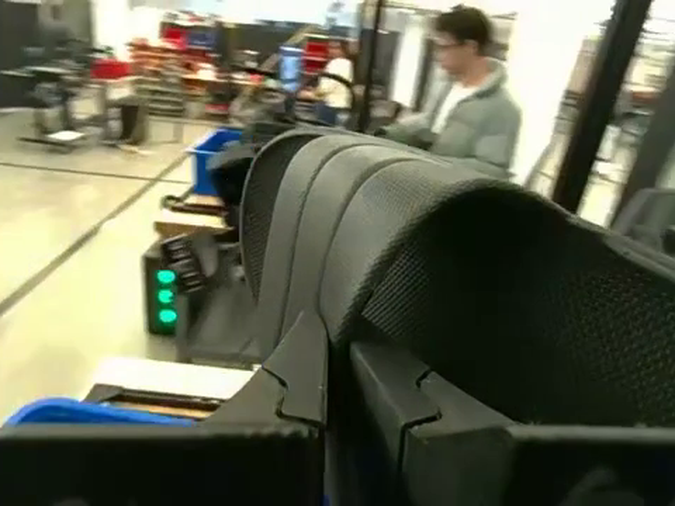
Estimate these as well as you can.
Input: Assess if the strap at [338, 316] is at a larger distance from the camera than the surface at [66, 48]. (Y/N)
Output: N
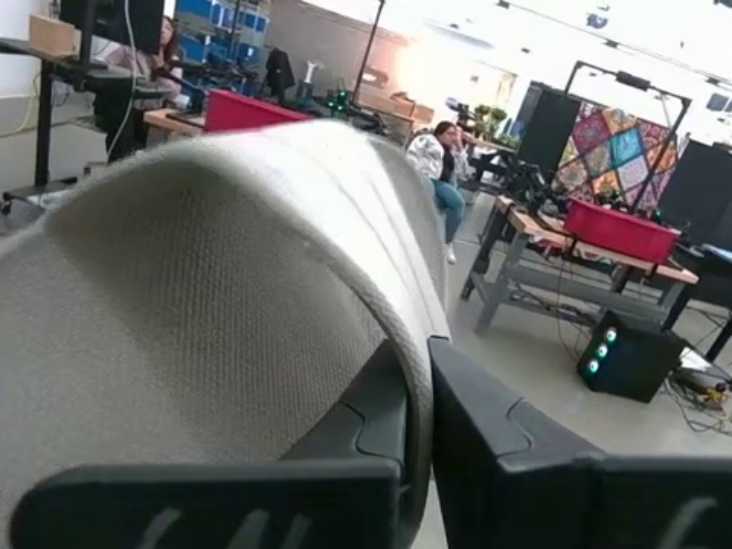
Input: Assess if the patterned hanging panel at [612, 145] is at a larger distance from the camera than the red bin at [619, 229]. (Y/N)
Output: Y
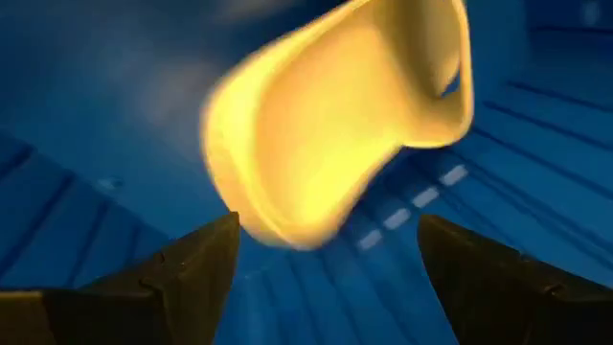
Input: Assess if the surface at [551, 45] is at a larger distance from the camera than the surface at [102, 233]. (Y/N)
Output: Y
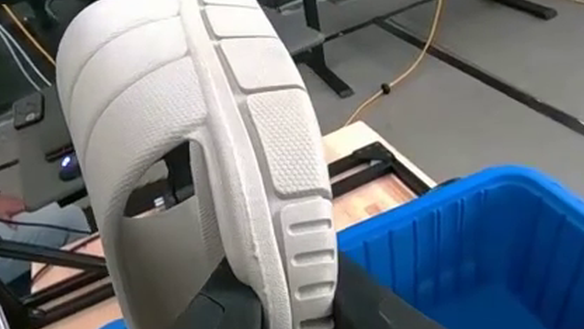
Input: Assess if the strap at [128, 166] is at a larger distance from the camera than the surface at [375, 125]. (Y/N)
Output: N
